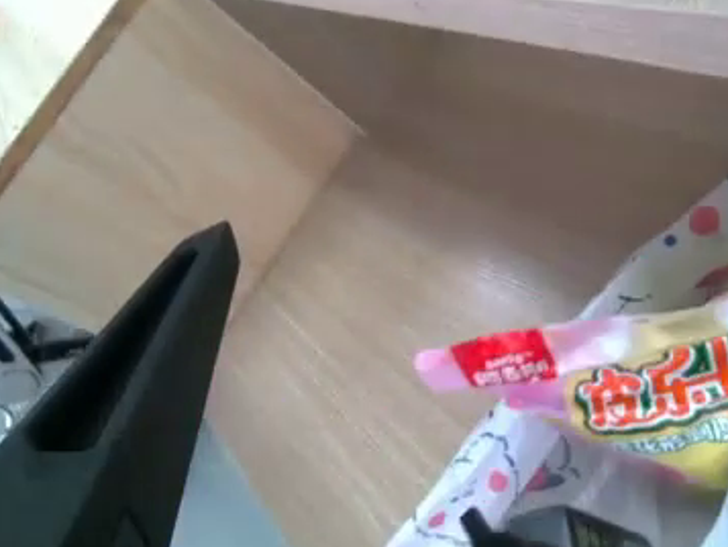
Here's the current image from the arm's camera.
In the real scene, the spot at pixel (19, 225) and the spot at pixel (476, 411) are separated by 41.8 cm, point to point.
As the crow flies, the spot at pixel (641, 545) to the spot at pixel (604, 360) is 11.8 cm.
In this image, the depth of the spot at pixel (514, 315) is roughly 47.2 cm.
